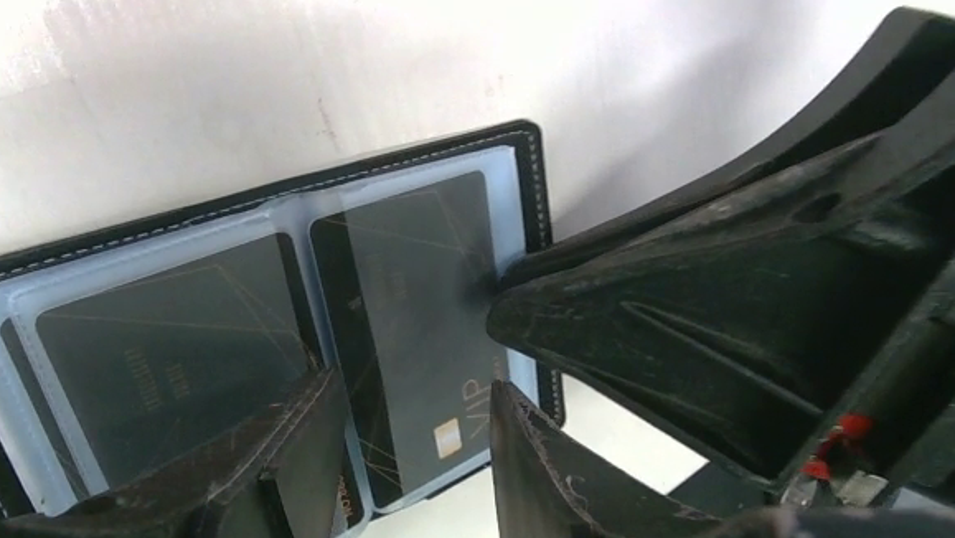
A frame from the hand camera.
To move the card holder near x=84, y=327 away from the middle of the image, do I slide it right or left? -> left
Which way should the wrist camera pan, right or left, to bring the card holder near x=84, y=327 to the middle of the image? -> left
